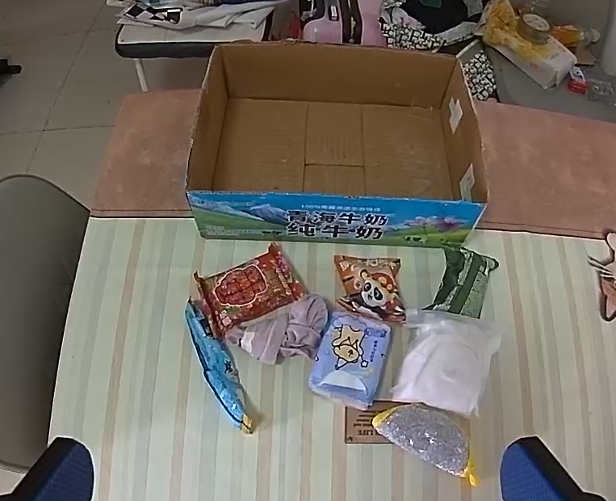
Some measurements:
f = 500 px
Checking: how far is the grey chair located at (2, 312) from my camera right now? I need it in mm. 490 mm.
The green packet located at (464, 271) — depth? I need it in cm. 55.0 cm.
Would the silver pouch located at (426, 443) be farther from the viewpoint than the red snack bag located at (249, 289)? No.
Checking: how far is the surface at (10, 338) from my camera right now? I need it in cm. 49.4 cm.
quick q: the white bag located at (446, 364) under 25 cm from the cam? No.
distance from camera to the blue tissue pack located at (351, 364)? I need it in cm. 51.5 cm.
